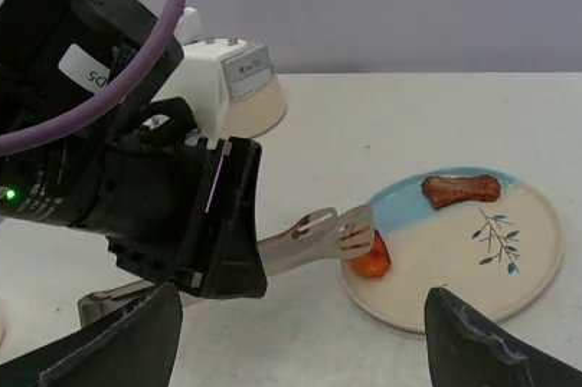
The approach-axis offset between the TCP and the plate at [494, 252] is 23.2 cm.
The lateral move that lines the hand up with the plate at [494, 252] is 15.8 cm to the right.
